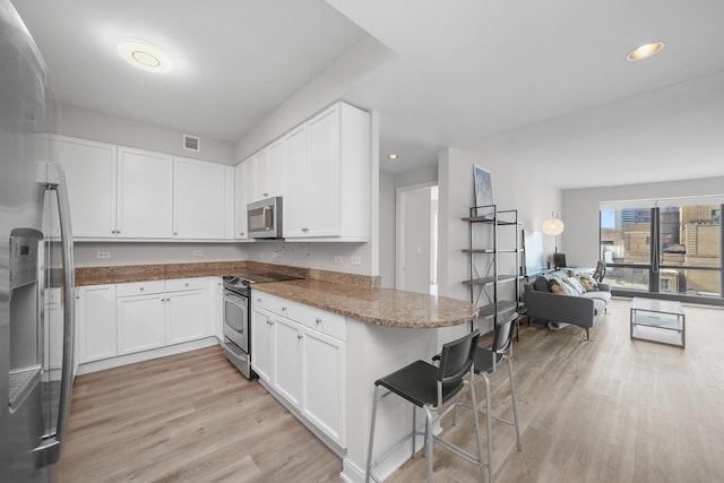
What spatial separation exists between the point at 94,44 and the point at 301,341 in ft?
8.54

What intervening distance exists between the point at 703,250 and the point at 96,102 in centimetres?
1040

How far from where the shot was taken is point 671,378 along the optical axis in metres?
2.83

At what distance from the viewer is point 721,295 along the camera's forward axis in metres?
5.77

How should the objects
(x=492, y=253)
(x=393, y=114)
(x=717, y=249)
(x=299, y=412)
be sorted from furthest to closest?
1. (x=717, y=249)
2. (x=492, y=253)
3. (x=393, y=114)
4. (x=299, y=412)

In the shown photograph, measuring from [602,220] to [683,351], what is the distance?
14.1ft

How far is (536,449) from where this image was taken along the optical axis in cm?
186

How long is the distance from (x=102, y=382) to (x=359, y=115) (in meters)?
3.42

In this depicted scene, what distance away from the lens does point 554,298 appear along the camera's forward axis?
13.5 ft

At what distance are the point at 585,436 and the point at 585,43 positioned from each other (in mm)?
2550

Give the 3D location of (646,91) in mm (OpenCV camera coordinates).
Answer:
(2080, -1100, 2068)

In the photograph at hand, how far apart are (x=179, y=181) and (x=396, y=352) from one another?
3.45 m

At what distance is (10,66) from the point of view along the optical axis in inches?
24.0

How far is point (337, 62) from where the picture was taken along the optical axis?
2186 millimetres

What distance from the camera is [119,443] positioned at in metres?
1.88

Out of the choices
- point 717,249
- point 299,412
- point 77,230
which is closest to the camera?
point 299,412

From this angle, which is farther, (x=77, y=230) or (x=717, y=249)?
(x=717, y=249)

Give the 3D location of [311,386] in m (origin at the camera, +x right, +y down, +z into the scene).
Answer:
(-0.34, 0.98, 1.91)

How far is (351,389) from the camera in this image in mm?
1633

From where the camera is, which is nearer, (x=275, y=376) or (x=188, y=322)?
(x=275, y=376)

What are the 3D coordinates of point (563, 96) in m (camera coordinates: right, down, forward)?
(1.54, -1.11, 2.16)

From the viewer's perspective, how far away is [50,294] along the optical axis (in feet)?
2.89

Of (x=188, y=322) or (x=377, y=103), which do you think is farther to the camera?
(x=188, y=322)
